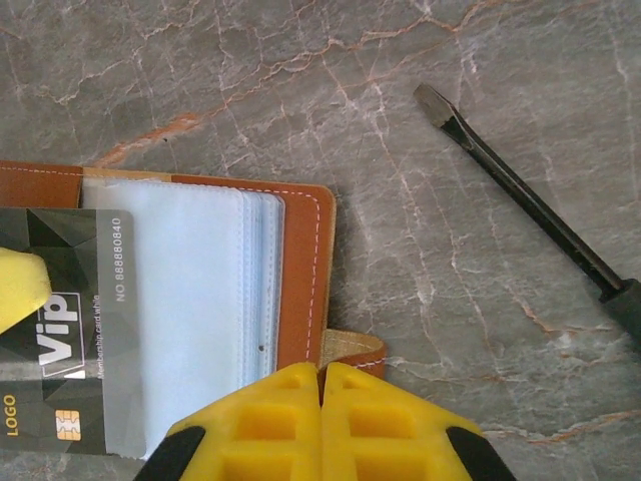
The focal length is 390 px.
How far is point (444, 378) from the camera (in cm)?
10.8
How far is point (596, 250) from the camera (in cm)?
9.2
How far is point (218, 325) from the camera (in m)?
0.12
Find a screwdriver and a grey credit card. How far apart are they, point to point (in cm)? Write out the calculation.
Screwdriver: at (619, 298), depth: about 8.3 cm
Grey credit card: at (70, 358), depth: about 12.9 cm
Gap across the image: about 15.0 cm
Depth gap = 12.9 - 8.3 = 4.6 cm
Total distance = sqrt(gap across the image^2 + depth gap^2) = sqrt(15.0^2 + 4.6^2) = 15.7 cm
